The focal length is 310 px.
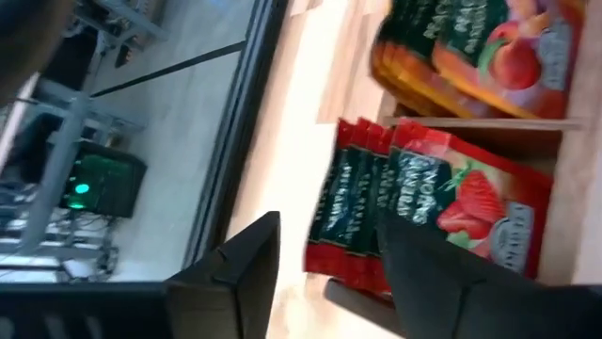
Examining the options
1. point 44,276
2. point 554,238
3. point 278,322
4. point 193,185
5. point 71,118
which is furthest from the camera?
point 44,276

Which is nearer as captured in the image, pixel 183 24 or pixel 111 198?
pixel 111 198

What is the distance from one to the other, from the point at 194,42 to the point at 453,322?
110.62 inches

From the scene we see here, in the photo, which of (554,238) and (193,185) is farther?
(193,185)

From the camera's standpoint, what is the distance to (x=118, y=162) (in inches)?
89.32

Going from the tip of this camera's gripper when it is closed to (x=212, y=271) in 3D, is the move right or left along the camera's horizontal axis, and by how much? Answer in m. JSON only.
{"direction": "left", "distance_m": 0.029}

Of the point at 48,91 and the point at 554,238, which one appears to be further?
the point at 48,91

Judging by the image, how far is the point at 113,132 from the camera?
279.1 cm

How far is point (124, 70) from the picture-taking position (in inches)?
138.35

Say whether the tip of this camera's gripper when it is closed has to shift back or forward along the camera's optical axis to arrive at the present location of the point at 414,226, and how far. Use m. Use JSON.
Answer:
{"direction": "back", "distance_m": 0.019}

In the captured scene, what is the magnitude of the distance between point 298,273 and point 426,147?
0.435 feet

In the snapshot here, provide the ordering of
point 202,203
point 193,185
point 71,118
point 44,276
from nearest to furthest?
point 202,203 < point 193,185 < point 71,118 < point 44,276

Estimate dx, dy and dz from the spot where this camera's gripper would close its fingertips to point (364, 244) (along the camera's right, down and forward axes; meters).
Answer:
(0.013, 0.008, 0.007)

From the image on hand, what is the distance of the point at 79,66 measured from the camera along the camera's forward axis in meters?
3.478

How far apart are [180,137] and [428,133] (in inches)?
90.72

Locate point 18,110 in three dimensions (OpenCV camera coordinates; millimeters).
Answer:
(-1903, -418, 2018)

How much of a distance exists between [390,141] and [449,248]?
55 mm

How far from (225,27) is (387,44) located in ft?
7.843

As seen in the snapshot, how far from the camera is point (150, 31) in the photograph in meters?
3.011

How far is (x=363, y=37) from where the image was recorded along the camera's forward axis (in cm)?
23.1

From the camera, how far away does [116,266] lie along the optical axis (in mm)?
2303

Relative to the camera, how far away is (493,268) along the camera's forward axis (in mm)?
65

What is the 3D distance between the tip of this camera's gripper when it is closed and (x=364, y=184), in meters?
0.023

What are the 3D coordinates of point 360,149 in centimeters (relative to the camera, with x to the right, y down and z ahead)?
(2.3, -1.0, 12.4)

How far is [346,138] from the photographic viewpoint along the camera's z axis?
0.126m

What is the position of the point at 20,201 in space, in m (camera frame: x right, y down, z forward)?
(-2.074, 0.211, 2.213)

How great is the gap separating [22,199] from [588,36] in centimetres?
297.4
